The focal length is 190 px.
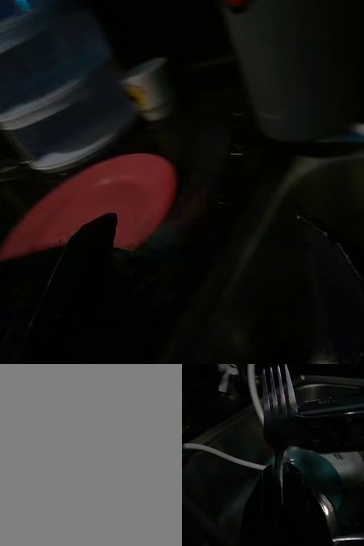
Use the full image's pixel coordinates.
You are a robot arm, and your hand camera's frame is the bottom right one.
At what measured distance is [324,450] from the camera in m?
0.09

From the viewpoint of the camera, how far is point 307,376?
0.60 m

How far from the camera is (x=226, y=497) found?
1.405 feet

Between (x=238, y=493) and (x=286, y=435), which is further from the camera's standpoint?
(x=238, y=493)

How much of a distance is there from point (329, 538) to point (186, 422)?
1.261ft

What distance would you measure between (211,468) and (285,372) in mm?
331

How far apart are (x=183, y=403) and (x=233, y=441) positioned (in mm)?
148

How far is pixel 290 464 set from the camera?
9.4 centimetres

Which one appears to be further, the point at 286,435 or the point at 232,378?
the point at 232,378

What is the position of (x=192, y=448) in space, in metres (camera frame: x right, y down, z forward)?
(-0.159, -0.013, 0.359)

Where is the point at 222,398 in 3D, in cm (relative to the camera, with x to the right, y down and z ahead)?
(-12.9, -14.5, 46.7)

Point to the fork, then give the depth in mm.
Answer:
(277,413), 95 mm

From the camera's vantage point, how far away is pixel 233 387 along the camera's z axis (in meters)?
0.46

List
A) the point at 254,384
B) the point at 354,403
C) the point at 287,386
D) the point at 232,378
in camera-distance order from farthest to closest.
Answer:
the point at 232,378, the point at 254,384, the point at 287,386, the point at 354,403

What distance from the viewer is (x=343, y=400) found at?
0.08 metres

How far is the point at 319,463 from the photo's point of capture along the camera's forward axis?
0.50 metres

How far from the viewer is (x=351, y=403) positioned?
3.00 inches

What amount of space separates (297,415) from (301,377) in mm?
573
